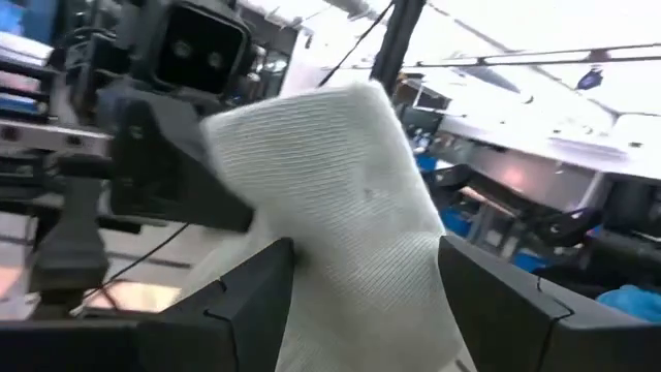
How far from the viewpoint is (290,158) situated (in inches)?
4.05

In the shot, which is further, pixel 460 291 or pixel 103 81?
pixel 103 81

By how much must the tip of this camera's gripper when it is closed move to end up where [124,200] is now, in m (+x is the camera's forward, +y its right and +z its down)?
(0.043, -0.106, -0.014)

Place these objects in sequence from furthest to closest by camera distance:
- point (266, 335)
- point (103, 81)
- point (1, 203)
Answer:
point (1, 203) > point (103, 81) > point (266, 335)

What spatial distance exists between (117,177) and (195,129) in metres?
0.041

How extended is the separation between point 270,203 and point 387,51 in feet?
1.523

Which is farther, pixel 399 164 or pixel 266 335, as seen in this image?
pixel 399 164

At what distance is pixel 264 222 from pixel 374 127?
4.8 centimetres

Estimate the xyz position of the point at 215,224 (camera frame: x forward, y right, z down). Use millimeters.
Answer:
(130, -46, 14)

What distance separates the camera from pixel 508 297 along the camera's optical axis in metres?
0.069

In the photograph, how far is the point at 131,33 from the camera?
21.1cm

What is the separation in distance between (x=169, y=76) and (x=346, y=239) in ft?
0.475

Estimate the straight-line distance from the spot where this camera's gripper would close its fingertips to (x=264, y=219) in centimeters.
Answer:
3.4

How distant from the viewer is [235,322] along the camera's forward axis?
0.201ft

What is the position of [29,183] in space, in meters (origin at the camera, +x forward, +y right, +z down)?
(0.731, -0.672, -0.013)

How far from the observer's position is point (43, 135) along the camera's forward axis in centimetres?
14.0

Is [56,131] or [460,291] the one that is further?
[56,131]

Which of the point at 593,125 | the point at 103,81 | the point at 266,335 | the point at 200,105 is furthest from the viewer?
the point at 593,125

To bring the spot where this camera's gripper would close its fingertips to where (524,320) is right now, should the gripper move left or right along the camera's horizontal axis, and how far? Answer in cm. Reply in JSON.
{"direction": "right", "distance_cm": 2.7}

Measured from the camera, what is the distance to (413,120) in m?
5.649

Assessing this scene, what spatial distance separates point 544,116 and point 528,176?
0.915 m

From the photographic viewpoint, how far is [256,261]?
0.085 m

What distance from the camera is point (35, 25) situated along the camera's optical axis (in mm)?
1019

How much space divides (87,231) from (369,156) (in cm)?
52.5

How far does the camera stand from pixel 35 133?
13.8 cm

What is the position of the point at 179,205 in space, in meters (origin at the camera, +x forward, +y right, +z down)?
(0.141, -0.065, 0.007)

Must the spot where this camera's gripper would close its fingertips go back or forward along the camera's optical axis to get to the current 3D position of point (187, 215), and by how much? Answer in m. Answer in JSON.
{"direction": "forward", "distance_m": 0.029}
